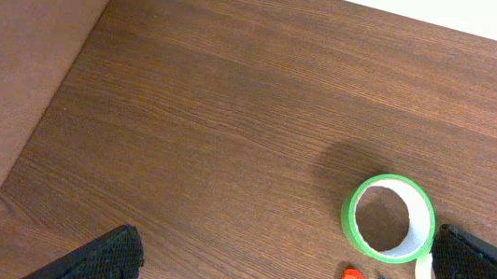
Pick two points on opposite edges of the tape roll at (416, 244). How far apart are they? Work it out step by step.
Physical span ≈ 8.9 cm
Edge pixels: (388, 174), (388, 262)
Span in pixels = 262 - 174 = 88 px
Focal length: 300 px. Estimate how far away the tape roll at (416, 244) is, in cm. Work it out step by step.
Distance = focal length * physical span / span in pixels = 300 * 8.9 / 88 = 30.3 cm
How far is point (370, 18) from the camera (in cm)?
44.8
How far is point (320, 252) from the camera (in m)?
0.350
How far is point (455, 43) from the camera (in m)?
0.435
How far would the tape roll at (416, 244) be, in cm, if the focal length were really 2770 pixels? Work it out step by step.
Distance = focal length * physical span / span in pixels = 2770 * 8.9 / 88 = 280.1 cm
